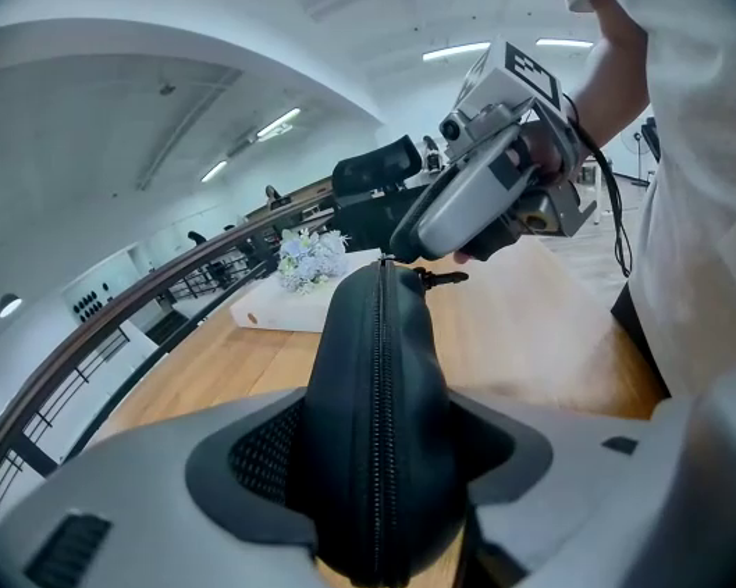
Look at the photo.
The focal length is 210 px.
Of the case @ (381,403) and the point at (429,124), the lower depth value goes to the case @ (381,403).
